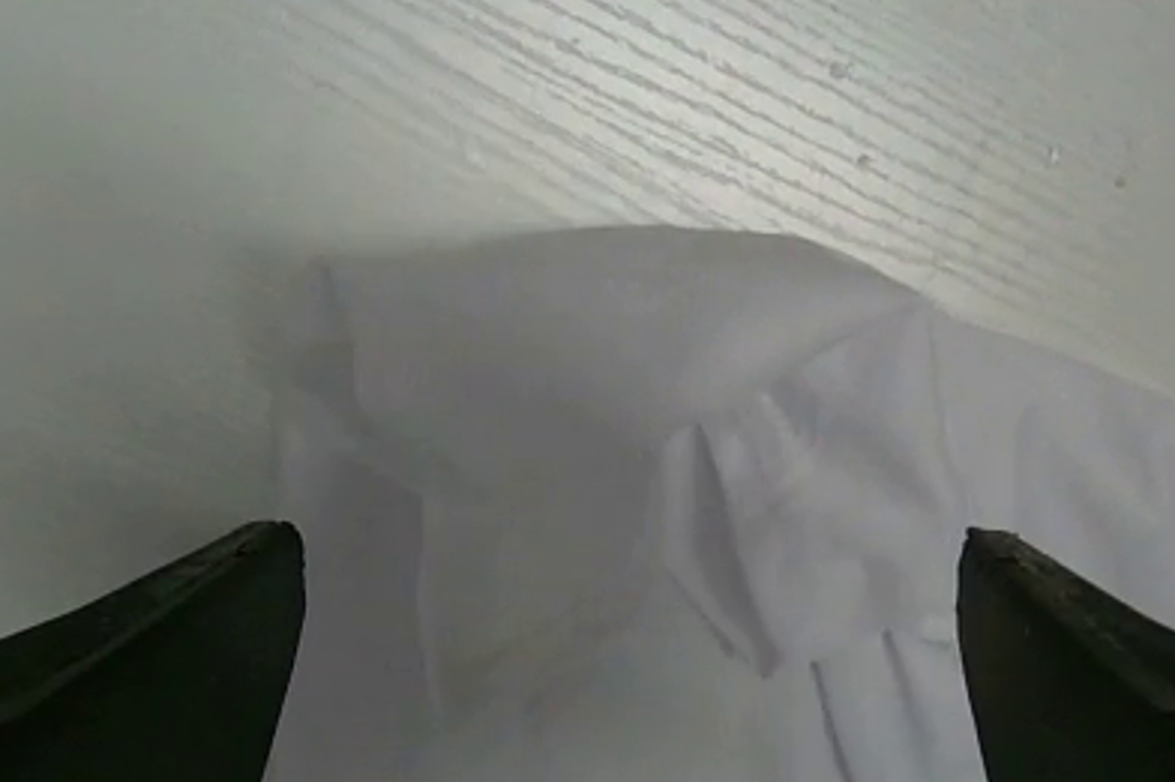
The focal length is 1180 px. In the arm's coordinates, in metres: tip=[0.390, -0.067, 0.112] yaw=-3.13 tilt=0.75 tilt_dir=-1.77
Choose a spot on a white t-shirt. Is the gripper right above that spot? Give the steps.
White t-shirt: at (633, 492)
Spot straight below the gripper: (554, 429)
Error right in the image ~ 0.017 m
Error up in the image ~ -0.014 m
Image right, in the arm's axes = (cos(yaw), sin(yaw)) = (cos(-3.13), sin(-3.13)) = (-1.000, -0.012)
Image up, in the arm's axes = (-sin(yaw), cos(yaw)) = (0.012, -1.000)
Move = error right * image right + error up * image up = 0.017 * (-1.000, -0.012) + (-0.014) * (0.012, -1.000) = (-0.017, 0.014) m
Target = tip + move = (0.390, -0.067) + (-0.017, 0.014) = (0.373, -0.053) m
Distance to move = sqrt((-0.017)**2 + 0.014**2) = 0.022 m
Lined up (within 0.02 m)? 0.022 >= 0.02, so no
